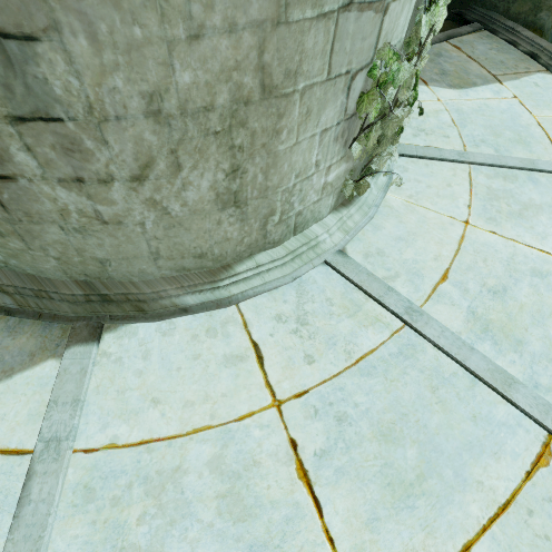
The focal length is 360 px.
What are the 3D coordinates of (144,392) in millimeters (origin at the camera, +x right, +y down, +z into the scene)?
(-1011, 907, 2819)

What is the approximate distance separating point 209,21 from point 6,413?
2916 millimetres

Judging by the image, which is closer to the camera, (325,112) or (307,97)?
(307,97)

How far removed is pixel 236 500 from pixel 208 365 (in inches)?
39.3

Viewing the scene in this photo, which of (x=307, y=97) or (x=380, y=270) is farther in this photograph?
(x=380, y=270)

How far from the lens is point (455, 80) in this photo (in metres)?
5.92

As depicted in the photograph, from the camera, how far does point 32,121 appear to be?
196 centimetres

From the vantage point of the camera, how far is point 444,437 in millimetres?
2669

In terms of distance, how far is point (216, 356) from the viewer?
3001 millimetres

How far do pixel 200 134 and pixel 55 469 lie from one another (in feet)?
7.88

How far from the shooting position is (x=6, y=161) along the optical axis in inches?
85.1

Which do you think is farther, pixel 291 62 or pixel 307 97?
pixel 307 97

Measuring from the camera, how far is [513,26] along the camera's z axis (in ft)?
22.7

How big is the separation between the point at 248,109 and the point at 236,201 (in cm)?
72

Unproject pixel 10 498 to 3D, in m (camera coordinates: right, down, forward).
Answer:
(-1.72, 1.45, 2.41)

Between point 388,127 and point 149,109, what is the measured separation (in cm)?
209

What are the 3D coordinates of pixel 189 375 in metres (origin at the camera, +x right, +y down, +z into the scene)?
(-0.68, 0.81, 2.90)

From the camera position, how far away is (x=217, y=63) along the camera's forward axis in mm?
1928

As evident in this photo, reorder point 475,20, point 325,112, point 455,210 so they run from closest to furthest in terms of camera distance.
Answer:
point 325,112 → point 455,210 → point 475,20

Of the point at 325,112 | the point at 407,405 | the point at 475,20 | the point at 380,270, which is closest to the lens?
the point at 325,112

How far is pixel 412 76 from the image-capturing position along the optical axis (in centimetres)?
310

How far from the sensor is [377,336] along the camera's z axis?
3150mm

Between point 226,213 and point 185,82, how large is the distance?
1.02 meters
